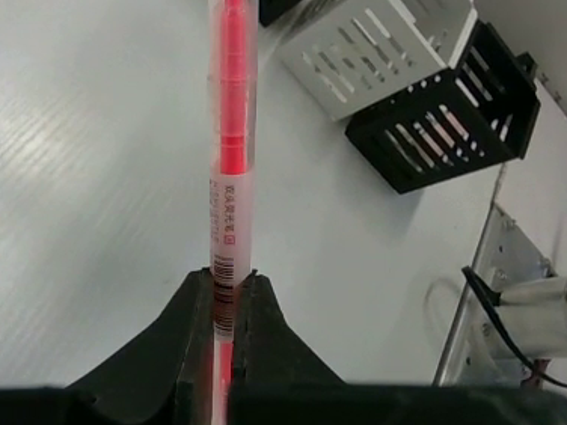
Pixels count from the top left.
Which of these two is further from the camera: the surface at <68, 282>, the surface at <371, 158>?
=> My answer is the surface at <371, 158>.
Work out how far the surface at <359, 65> is from the camera's viewpoint.
=> 42 centimetres or so.
camera to the held pen at <232, 79> distance pls
=> The depth is 13 centimetres.
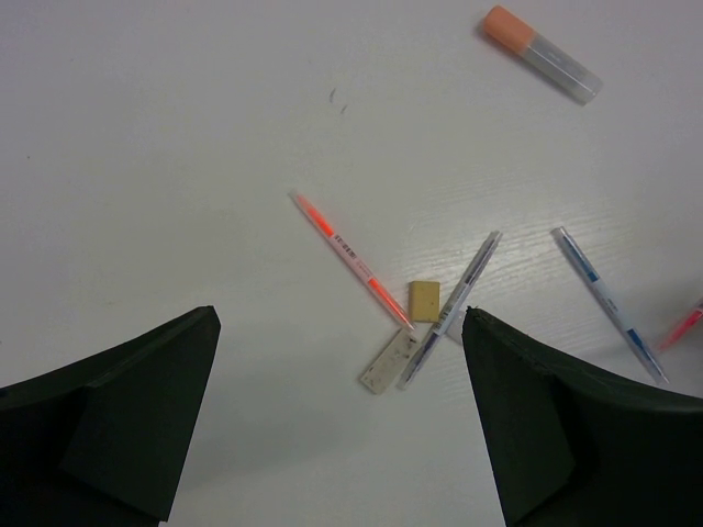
Work out how far the blue-grey pen at <450, 307> is from the camera's viewpoint.
=> 35 centimetres or so.
camera to the grey flat block at <388, 361> distance pls
=> The depth is 35 centimetres.
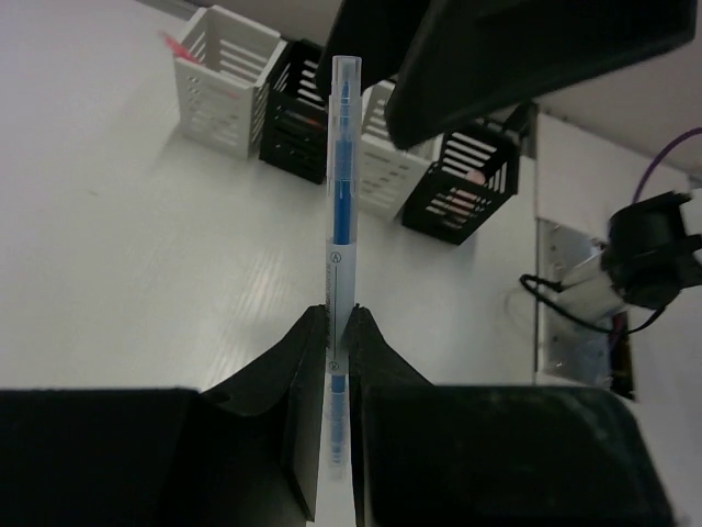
Work out how far the blue pen at <341, 187> is from the camera's viewpoint.
=> 13 centimetres or so.
camera to the surface at <206, 295> distance pls
=> The depth is 40 centimetres.
